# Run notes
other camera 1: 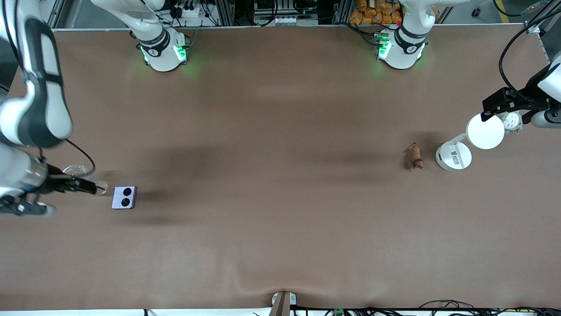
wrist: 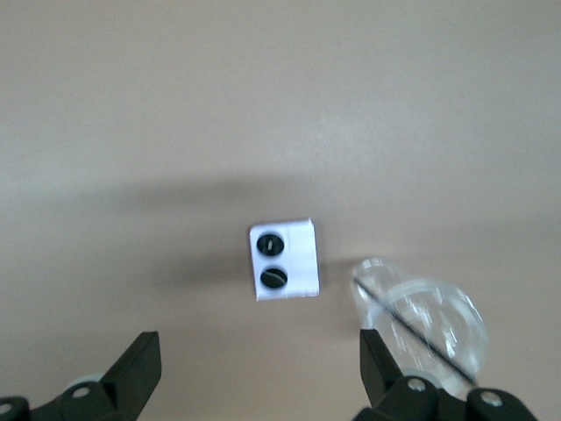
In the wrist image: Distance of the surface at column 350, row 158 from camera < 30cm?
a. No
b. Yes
a. No

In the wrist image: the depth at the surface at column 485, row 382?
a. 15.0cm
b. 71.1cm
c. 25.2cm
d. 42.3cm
d. 42.3cm

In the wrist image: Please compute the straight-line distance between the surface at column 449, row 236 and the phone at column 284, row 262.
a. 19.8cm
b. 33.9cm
a. 19.8cm

